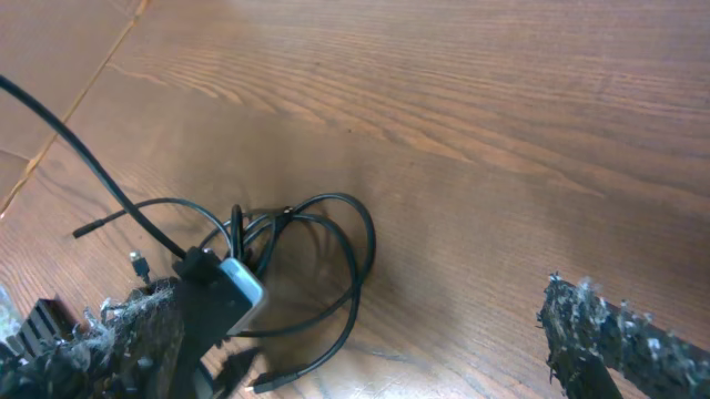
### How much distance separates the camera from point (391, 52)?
430 mm

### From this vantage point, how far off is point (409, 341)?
298 mm

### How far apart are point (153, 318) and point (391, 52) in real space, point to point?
413 mm

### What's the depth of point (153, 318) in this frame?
82 mm

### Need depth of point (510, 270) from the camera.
284 mm

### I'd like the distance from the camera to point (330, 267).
357 mm

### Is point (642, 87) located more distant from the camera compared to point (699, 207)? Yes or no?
yes

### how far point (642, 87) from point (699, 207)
108 mm

